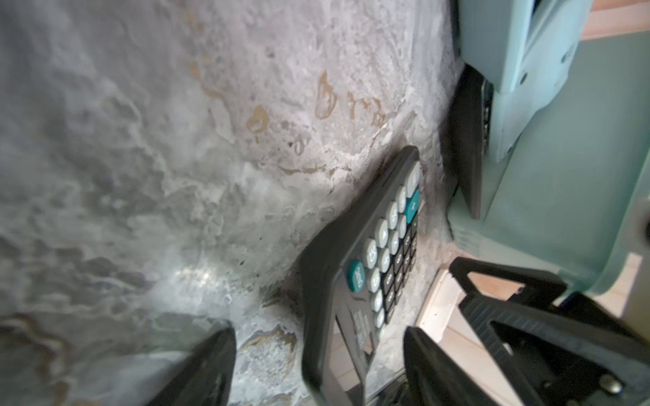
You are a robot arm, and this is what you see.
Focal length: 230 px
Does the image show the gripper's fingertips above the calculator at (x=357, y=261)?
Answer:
no
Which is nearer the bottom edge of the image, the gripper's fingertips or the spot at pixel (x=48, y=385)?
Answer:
the spot at pixel (x=48, y=385)
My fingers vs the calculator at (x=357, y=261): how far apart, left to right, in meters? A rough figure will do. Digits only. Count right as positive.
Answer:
0.02
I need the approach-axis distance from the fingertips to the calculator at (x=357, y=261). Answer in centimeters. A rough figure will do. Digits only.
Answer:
2
